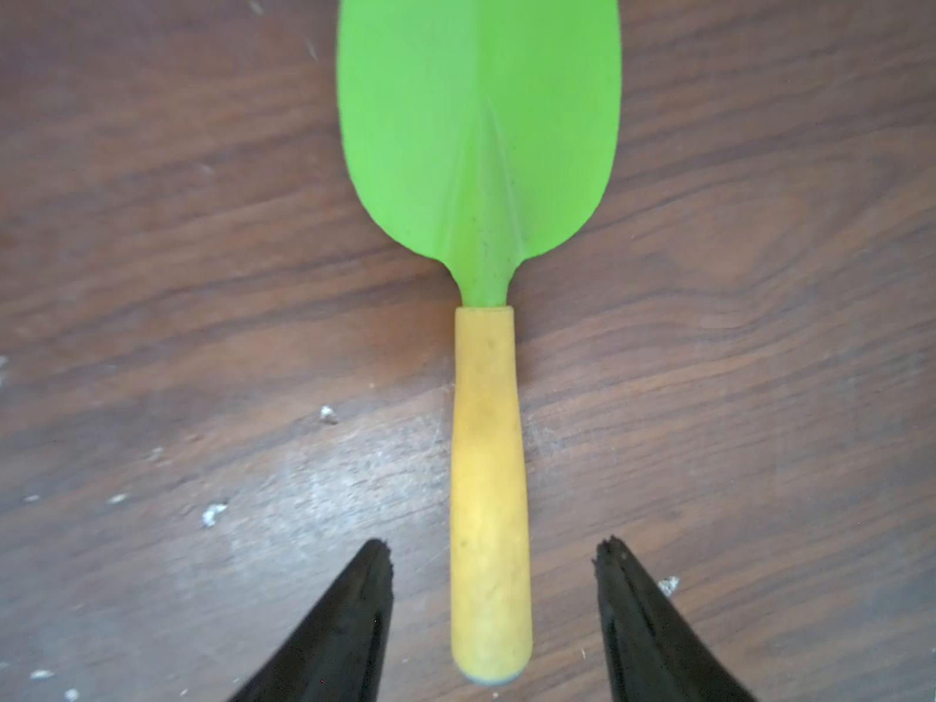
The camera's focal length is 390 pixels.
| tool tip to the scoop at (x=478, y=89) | 11.2 cm |
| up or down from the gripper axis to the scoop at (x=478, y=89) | up |
